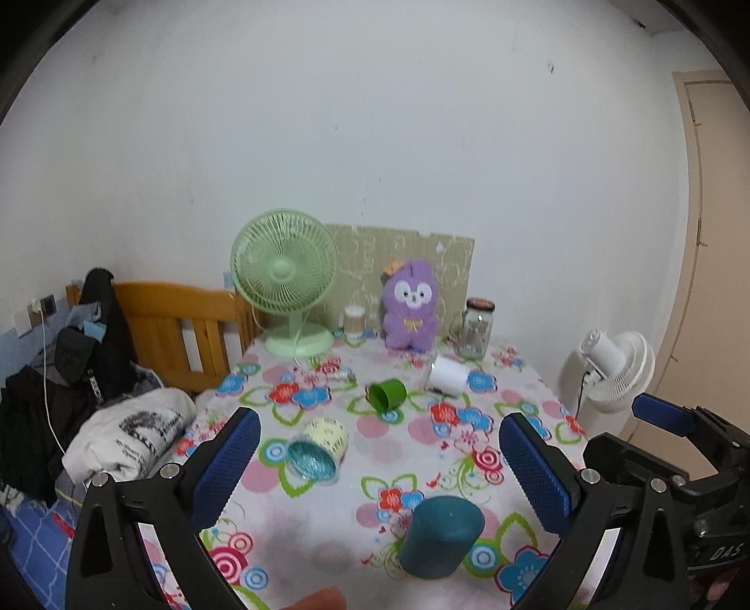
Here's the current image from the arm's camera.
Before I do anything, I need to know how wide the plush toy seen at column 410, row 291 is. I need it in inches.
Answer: 5.1 inches
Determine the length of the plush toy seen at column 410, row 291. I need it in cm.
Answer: 21.7 centimetres
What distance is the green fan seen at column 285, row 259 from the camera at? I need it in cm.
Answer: 50.9 centimetres
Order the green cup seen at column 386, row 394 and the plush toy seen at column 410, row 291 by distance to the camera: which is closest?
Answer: the green cup
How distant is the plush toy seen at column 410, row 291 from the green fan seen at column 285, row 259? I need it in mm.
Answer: 312 millimetres
